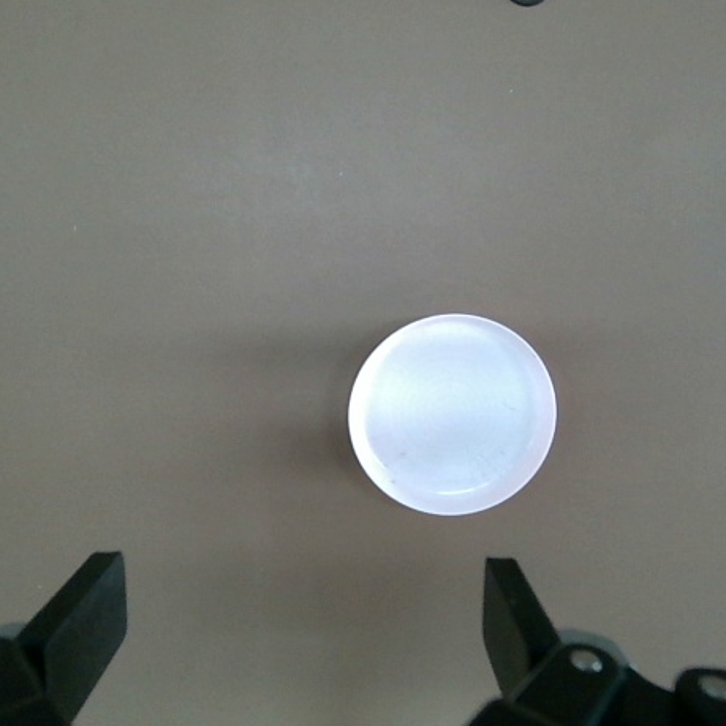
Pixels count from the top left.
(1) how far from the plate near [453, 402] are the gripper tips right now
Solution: 16.3 inches, roughly.
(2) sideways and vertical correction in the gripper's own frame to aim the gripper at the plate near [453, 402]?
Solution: Move the gripper 4.3 inches right and 1.4 inches down.
